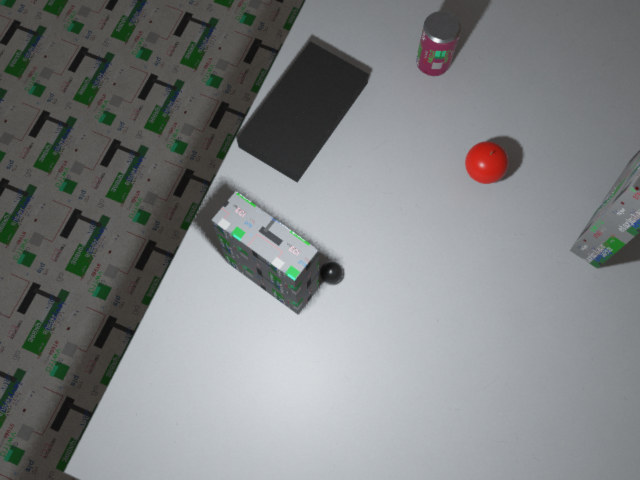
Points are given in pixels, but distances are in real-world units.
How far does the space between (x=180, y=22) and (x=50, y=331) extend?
1.034 m

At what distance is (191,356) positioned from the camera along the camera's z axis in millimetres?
1343

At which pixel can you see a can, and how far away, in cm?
(438, 43), 140.4 cm

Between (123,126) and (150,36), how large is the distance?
318 mm

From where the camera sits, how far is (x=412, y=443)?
4.262ft

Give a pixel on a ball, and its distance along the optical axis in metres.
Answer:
(331, 272), 1.350 metres

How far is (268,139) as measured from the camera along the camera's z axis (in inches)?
56.39

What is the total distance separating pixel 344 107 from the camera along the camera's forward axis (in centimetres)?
145.3

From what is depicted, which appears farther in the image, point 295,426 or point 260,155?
point 260,155

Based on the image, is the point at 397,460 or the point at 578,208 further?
the point at 578,208

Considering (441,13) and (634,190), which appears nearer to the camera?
(634,190)

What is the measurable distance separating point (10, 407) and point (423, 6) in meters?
1.484

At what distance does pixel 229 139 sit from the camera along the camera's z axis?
7.822ft

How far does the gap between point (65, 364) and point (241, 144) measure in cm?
104.6

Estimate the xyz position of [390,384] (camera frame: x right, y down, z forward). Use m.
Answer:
(0.117, 0.241, 1.329)

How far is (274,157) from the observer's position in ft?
4.662

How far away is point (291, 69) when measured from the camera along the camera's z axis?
1.478 m

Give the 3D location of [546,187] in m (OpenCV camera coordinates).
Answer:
(0.410, -0.095, 1.443)

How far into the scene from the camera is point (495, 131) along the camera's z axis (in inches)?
58.18
